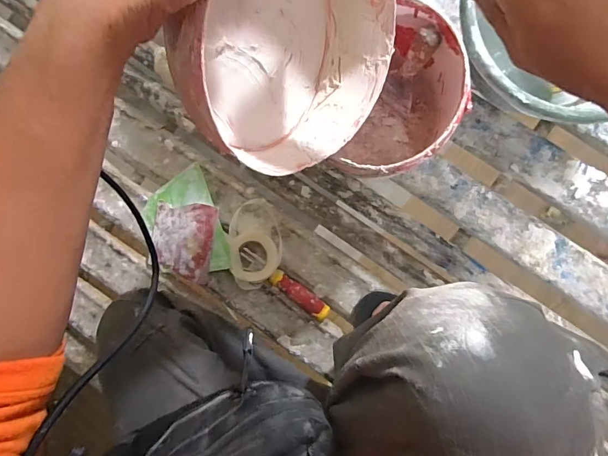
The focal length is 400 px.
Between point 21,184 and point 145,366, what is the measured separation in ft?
1.189

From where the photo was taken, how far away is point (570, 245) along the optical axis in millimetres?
554

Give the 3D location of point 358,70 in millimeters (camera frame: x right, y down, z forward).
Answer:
(55, -157, 393)

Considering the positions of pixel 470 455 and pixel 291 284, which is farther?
pixel 291 284

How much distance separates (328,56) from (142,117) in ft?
1.304

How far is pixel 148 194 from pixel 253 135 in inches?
14.76

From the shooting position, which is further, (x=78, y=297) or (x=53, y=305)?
(x=78, y=297)

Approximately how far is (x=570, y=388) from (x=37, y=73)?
286mm

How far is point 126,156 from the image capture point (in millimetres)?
668

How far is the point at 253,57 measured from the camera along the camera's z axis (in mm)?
331

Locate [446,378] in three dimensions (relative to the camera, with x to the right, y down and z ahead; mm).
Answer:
(67, 70, 185)

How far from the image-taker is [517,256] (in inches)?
22.15

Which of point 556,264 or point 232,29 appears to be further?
point 556,264

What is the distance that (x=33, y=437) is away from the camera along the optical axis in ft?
0.740

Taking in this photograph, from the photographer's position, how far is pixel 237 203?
2.102 feet

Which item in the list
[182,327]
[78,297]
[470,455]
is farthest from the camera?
[78,297]

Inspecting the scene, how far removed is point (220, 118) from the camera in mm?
323

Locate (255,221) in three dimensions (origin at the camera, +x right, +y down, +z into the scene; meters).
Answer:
(-0.078, -0.011, 0.641)

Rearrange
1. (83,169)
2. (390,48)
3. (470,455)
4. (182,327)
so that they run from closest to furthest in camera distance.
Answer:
1. (470,455)
2. (83,169)
3. (390,48)
4. (182,327)

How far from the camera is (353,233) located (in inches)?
23.81

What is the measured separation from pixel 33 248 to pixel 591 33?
303mm

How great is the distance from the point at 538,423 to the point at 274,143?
0.974 ft

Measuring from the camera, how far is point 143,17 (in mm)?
198
